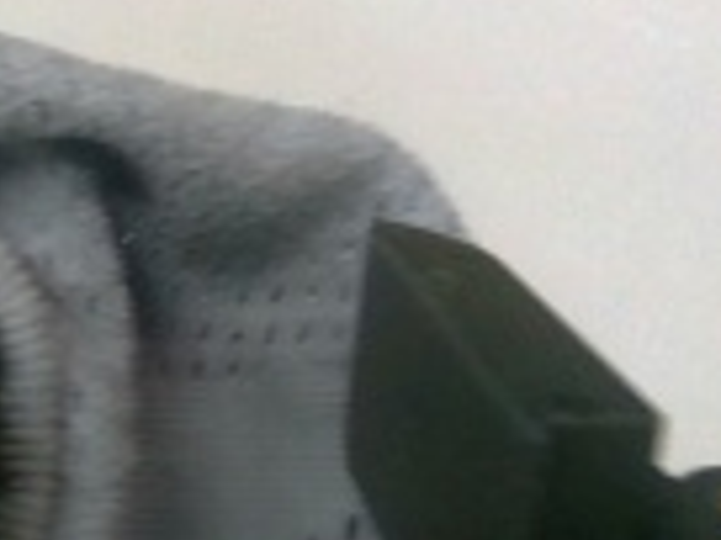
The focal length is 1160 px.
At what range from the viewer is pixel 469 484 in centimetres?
8.4

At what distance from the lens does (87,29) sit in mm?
329

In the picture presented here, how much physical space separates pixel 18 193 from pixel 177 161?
18mm

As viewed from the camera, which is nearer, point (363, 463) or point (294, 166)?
point (363, 463)

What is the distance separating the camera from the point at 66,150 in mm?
113

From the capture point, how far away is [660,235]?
287 millimetres

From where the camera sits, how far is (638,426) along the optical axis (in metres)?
0.08

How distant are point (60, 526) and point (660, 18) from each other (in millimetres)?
273

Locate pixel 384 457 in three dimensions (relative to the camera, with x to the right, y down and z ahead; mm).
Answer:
(1, 15, 98)

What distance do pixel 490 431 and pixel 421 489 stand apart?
13mm

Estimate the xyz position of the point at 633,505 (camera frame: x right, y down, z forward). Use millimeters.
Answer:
(16, 15, 78)

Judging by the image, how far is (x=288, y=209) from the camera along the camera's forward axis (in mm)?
140

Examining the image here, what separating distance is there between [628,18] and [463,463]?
0.27m

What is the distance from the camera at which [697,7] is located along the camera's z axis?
333mm

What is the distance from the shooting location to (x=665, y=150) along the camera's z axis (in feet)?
0.99

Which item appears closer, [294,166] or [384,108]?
[294,166]

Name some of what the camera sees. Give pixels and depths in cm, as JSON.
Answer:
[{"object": "garment", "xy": [103, 394], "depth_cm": 9.8}]
